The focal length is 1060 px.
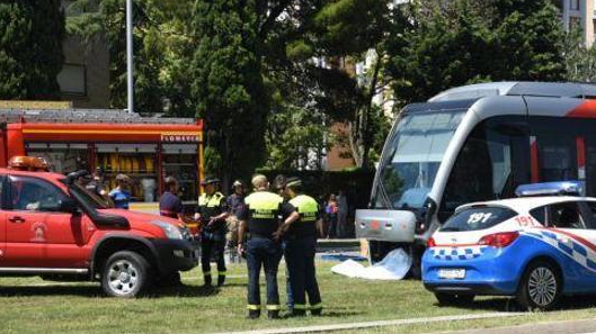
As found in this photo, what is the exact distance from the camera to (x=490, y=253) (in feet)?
47.5

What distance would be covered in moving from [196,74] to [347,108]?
9050 mm

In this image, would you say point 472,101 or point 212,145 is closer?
point 472,101

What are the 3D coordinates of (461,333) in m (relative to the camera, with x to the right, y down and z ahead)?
(1.85, 1.88, 11.91)

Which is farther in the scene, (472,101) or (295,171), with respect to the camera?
(295,171)

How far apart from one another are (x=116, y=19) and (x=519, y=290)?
104ft

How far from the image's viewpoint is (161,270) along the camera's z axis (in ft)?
52.1

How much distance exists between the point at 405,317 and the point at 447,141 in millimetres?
6100

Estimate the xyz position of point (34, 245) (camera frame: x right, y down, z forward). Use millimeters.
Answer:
(-3872, 1161, 15724)

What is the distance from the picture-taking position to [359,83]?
48.6 meters

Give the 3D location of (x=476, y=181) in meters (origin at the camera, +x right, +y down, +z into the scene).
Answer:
(3.24, 0.27, 19.29)

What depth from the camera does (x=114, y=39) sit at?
4389 centimetres

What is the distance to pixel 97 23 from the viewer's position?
4255 centimetres

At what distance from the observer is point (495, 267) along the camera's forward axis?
14.4m

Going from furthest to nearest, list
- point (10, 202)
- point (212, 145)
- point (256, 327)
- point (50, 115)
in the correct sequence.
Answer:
point (212, 145), point (50, 115), point (10, 202), point (256, 327)

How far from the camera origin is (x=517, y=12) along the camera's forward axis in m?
40.0

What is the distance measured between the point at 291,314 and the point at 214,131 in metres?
21.2

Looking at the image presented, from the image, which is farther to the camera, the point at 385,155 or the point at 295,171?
the point at 295,171

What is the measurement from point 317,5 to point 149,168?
14.7 metres

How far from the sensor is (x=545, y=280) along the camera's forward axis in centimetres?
1463

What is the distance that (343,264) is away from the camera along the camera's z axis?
2127 centimetres

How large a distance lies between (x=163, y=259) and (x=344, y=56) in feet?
81.3

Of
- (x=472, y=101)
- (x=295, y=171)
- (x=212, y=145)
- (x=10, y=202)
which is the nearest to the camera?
(x=10, y=202)
